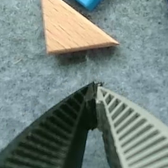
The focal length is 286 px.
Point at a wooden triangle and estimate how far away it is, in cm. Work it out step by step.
Location: (67, 24)
Edge pixels: (50, 52), (80, 13)
Span in pixels = √((80 − 50)² + (52 − 13)²) = 49 px
Actual span ≈ 2.3 cm
Distance = focal length × actual span / span in pixels = 286 × 2.3 / 49 = 13.4 cm
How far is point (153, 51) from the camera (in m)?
0.136
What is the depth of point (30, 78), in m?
0.145
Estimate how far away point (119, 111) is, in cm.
10.5
